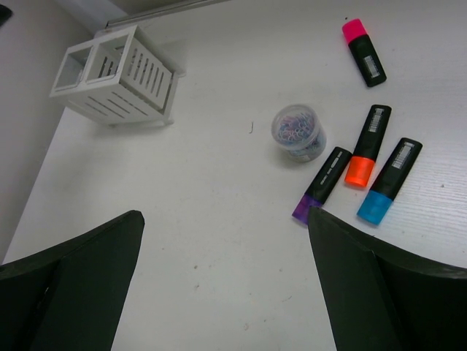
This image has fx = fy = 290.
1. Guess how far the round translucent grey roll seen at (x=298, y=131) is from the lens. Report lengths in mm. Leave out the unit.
352
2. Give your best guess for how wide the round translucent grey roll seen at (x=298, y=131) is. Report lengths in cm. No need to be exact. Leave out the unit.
6
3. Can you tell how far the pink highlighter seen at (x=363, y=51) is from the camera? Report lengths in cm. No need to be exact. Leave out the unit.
38
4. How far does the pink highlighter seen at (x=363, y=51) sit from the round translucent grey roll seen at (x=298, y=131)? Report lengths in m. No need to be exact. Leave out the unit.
0.15
